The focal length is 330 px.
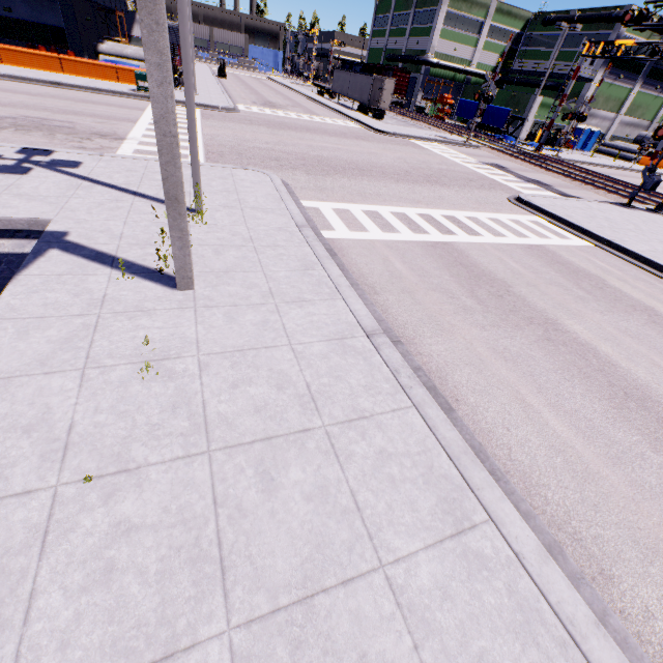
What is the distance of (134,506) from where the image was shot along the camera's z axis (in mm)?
2865

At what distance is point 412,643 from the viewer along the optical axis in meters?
2.46

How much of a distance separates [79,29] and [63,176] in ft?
102

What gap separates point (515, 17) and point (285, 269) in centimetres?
7049

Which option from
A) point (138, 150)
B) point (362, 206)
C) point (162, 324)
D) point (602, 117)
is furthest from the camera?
point (602, 117)

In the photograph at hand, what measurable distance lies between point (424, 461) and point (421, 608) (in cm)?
133

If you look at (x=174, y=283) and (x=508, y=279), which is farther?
(x=508, y=279)

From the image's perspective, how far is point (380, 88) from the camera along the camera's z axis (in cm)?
3541

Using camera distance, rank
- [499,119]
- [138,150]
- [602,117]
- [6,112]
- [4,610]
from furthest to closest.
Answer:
[602,117]
[499,119]
[6,112]
[138,150]
[4,610]

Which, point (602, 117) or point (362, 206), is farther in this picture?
point (602, 117)

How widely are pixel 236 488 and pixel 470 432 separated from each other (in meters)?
2.99

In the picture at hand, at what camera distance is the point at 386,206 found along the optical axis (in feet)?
38.9

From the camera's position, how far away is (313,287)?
6.17m

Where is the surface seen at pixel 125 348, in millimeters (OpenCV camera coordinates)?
(-2636, 219, 4250)

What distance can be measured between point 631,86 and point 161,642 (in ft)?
234

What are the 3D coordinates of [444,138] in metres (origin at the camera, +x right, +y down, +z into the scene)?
(10.43, -17.77, 30.48)

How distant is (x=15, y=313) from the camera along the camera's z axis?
174 inches

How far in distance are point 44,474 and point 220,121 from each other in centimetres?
2211

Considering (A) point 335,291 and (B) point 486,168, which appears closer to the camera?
(A) point 335,291

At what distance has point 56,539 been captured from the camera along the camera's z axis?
8.52ft

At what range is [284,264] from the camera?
6.68 metres

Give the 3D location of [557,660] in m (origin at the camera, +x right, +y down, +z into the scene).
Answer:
(1.72, 2.50, 2.52)

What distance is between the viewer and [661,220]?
1677 centimetres
